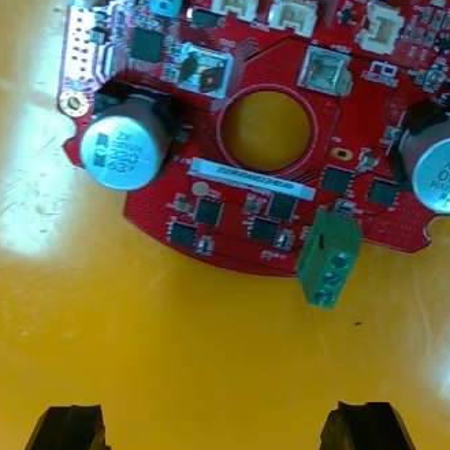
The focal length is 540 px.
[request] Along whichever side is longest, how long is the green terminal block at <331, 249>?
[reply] My estimate is 0.020m.
